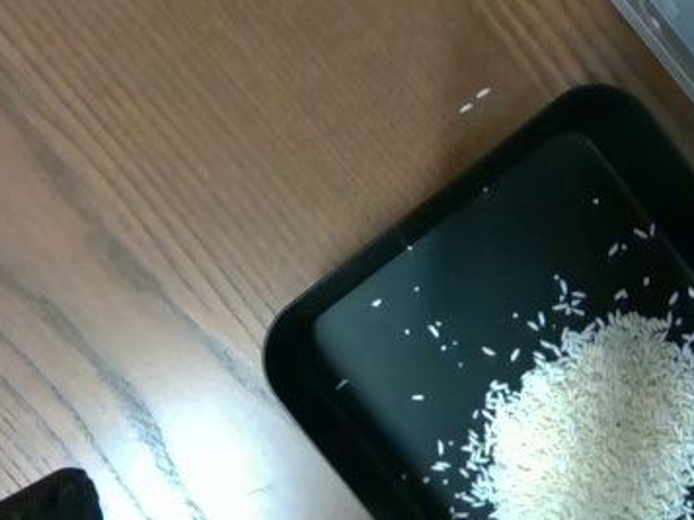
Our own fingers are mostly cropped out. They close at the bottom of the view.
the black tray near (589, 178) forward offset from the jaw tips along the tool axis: 210 mm.
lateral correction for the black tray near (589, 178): Right.
